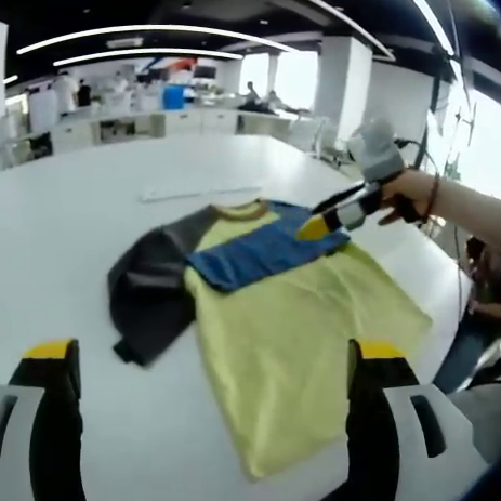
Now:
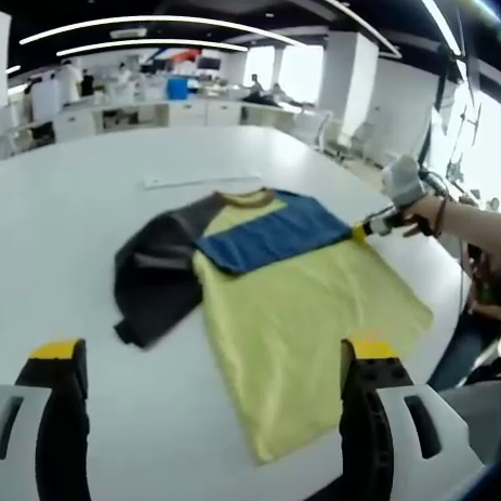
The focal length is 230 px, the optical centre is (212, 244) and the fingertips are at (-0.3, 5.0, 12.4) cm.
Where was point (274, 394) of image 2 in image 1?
[267, 413]
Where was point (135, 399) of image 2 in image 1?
[132, 417]
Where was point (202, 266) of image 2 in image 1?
[194, 283]
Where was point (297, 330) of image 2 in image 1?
[291, 346]
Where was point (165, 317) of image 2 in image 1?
[160, 336]
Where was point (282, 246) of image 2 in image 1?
[276, 259]
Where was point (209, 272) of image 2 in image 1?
[201, 289]
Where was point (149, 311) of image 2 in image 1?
[144, 329]
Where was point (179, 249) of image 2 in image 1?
[171, 266]
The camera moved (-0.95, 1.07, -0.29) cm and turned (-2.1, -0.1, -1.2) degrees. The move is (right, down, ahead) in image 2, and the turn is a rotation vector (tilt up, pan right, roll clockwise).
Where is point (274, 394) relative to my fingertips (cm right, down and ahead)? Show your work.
In image 1: (267, 413)
Lens distortion: large, but it has little effect on this depth
Without the rotation = (267, 413) rotated by (2.1, 0.1, 1.2) degrees = (263, 401)
Disparity in x = 263 − 274 = -11 px
Pixels from centre = 263 − 212 = 51 px
Depth = (focal length × move right − pixels from centre × move ahead) / disparity = (230 × (-0.95) − 51 × (-0.29)) / (-11) = (-218.5 − (-14.79)) / (-11) = -203.71 / (-11) = 18.5 cm
Right of the camera ≈ 6.1 cm
Down from the camera ≈ 14.7 cm
From the fingertips = (right, down, depth) − fingertips = (6.1, 14.7, 18.5) − (-0.3, 5.0, 12.4) = (6.4, 9.7, 6.1) cm
Is that point where the fingertips would close? no
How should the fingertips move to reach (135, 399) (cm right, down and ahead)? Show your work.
In image 1: (132, 417)
Lens distortion: too large to triangulate
Estimated depth ≈ 17.1 cm
Right of the camera ≈ -7.2 cm
Down from the camera ≈ 14.5 cm
From the fingertips = (right, down, depth) − fingertips = (-7.2, 14.5, 17.1) − (-0.3, 5.0, 12.4) = (-6.9, 9.5, 4.7) cm
Is that point where the fingertips would close? no
